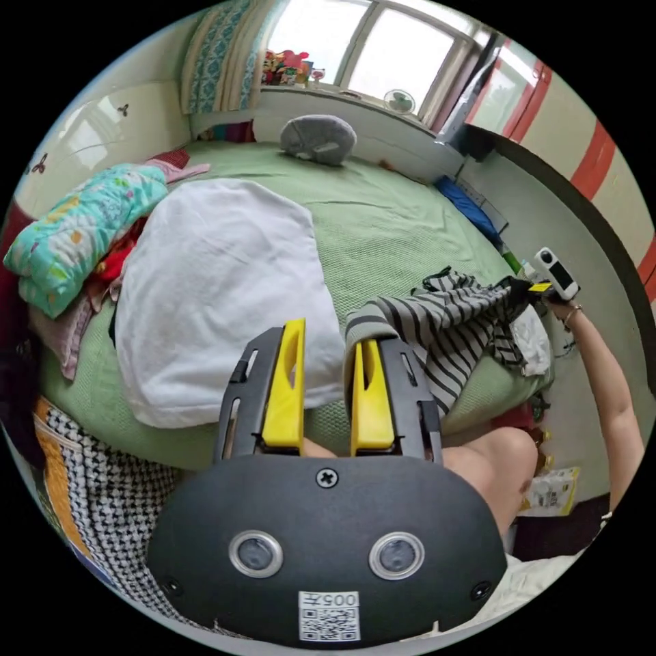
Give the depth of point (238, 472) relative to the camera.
46 millimeters
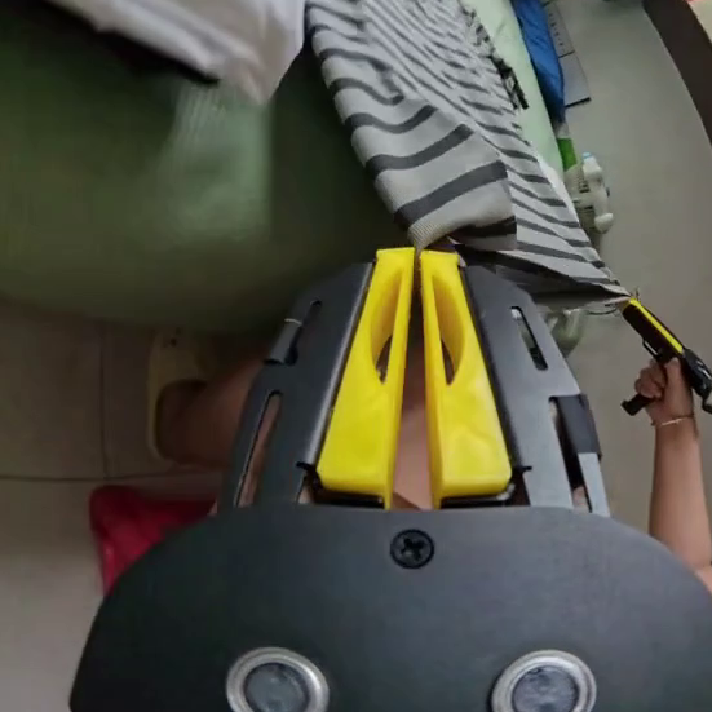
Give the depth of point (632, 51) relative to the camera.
902 millimeters
